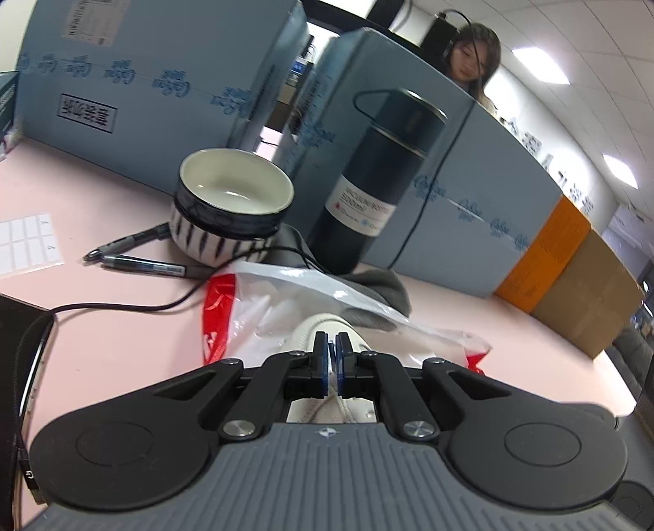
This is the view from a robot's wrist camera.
Quick one: depth of pixel (205, 258) in millimeters? Return JSON.
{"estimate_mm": 258}
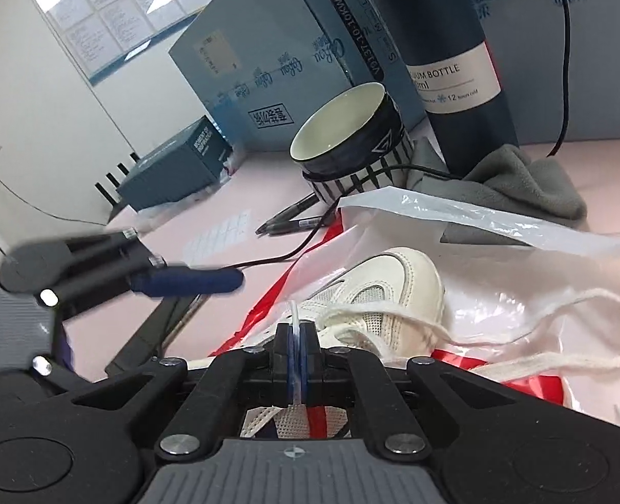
Quick one: depth of pixel (451, 170) in millimeters? Return JSON.
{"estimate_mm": 293}
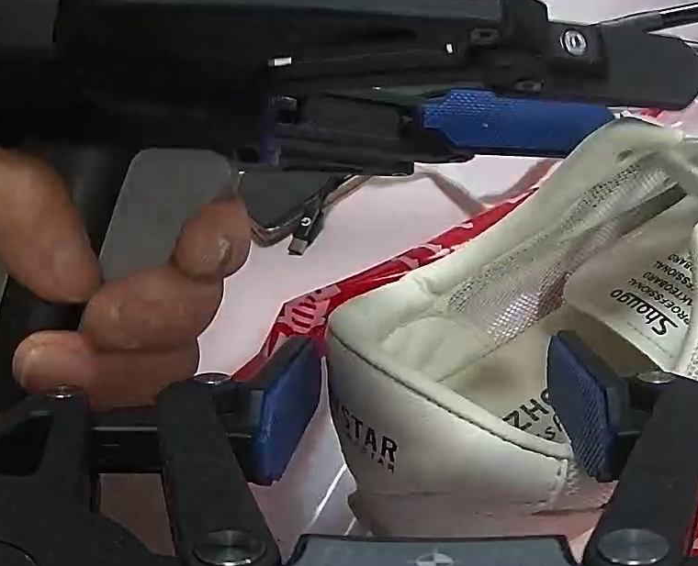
Quick one: depth of pixel (185, 116) in millimeters? Return JSON.
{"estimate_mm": 145}
